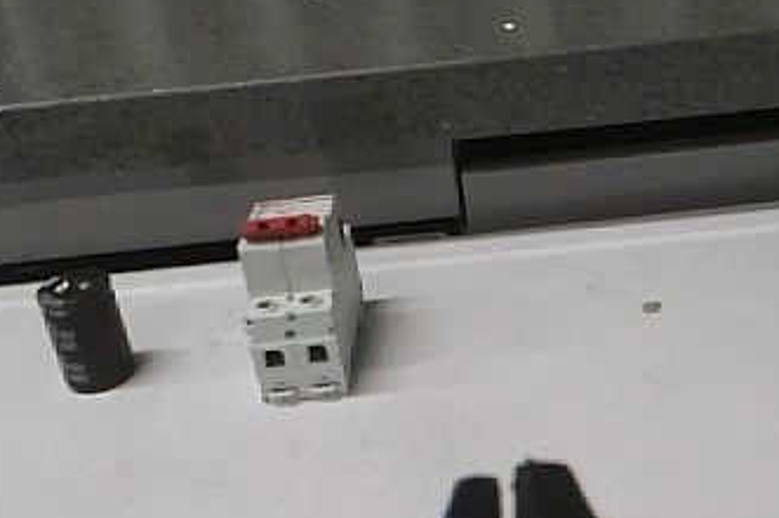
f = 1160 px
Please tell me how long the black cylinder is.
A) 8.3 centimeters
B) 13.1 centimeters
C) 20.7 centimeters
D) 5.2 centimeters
D
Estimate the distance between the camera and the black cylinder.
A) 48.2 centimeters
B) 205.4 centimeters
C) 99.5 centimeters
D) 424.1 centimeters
A
